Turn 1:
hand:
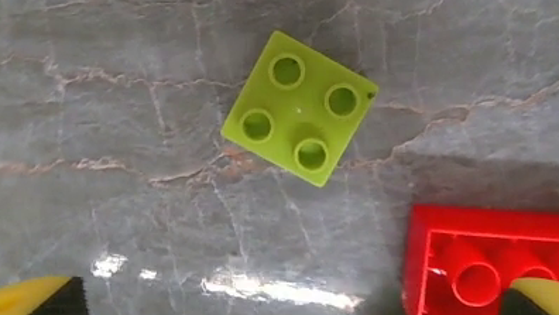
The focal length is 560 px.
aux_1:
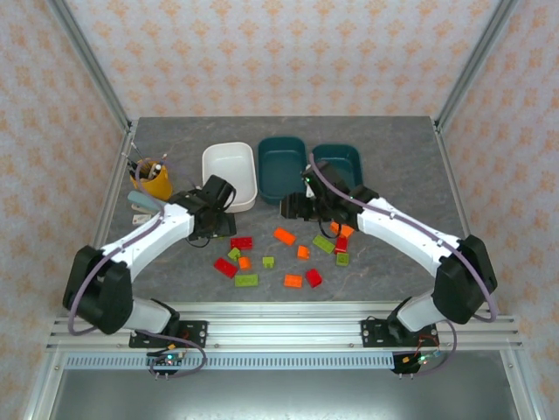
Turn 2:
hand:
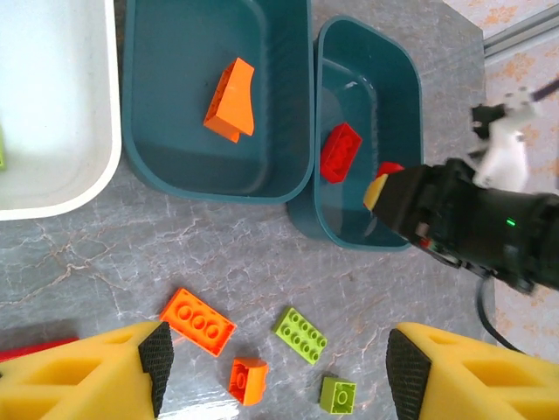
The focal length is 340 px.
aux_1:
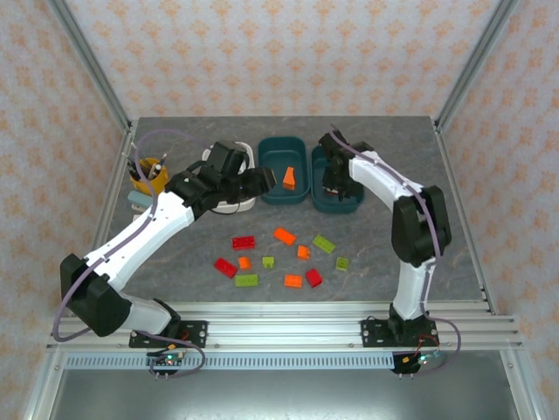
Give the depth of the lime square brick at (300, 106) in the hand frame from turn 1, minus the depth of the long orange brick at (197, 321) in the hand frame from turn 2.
-0.158m.
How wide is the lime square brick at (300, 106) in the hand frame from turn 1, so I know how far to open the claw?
0.032m.
